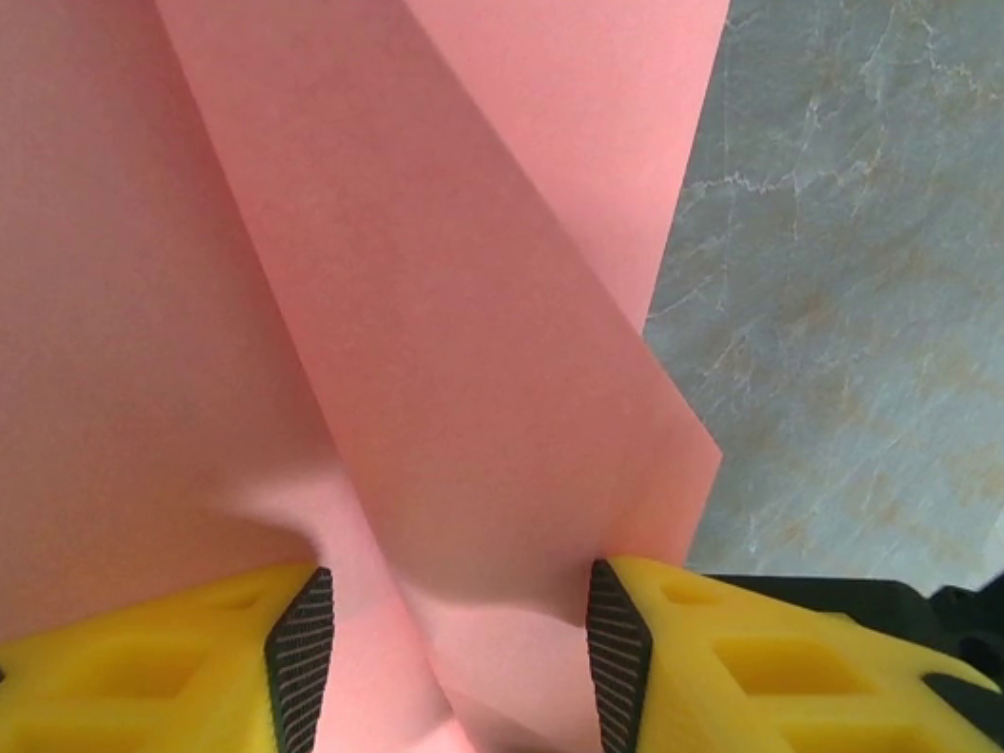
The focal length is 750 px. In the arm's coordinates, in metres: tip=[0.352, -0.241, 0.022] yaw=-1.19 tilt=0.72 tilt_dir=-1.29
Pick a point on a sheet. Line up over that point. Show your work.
Sheet: pixel (134, 274)
Spot straight below the gripper: (446, 580)
Gap right in the image ≈ -0.025 m
Gap up in the image ≈ 0.049 m
Image right, in the arm's axes = (cos(yaw), sin(yaw)) = (cos(-1.19), sin(-1.19)) = (0.372, -0.928)
Image up, in the arm's axes = (-sin(yaw), cos(yaw)) = (0.928, 0.372)
Move = gap right · image right + gap up · image up = -0.025 · (0.372, -0.928) + 0.049 · (0.928, 0.372) = (0.036, 0.041) m
New position = tip + move = (0.352, -0.241) + (0.036, 0.041) = (0.388, -0.200) m
Length of the move = √(0.036² + 0.041²) = 0.055 m
Lined up to begin with (within 0.02 m)? 0.055 ≥ 0.02, so no
